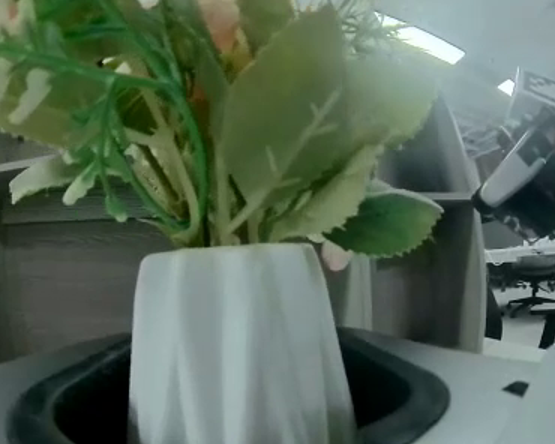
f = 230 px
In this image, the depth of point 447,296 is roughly 374 mm.
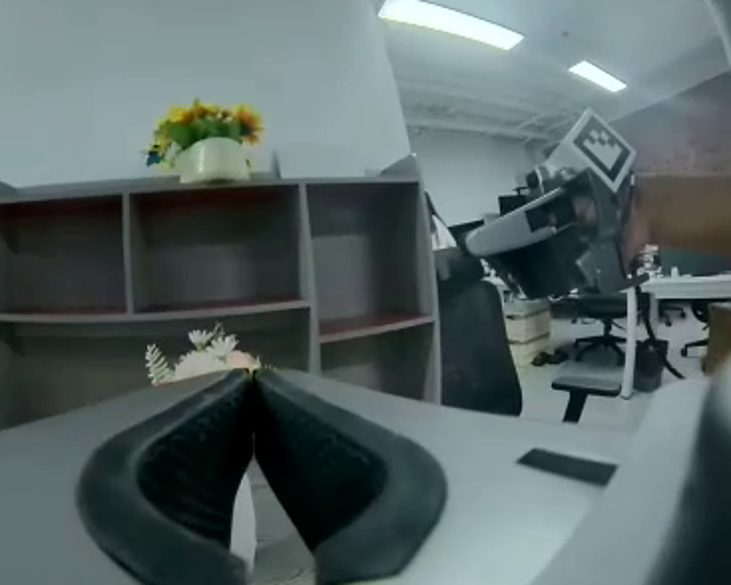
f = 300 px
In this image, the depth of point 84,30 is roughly 315 mm.
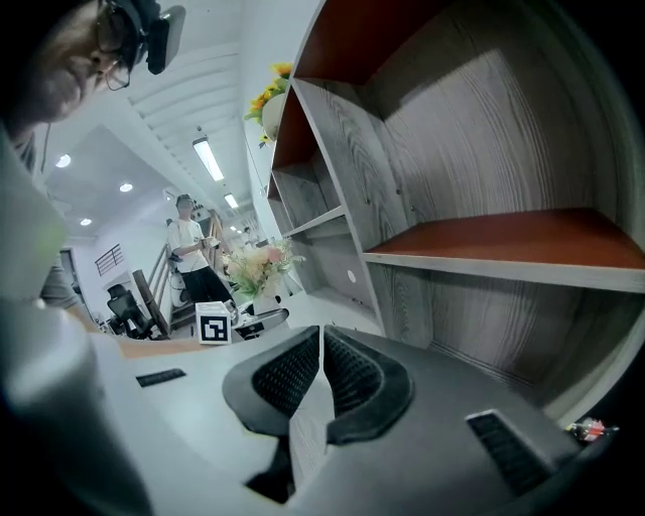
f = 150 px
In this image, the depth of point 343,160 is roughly 149 mm.
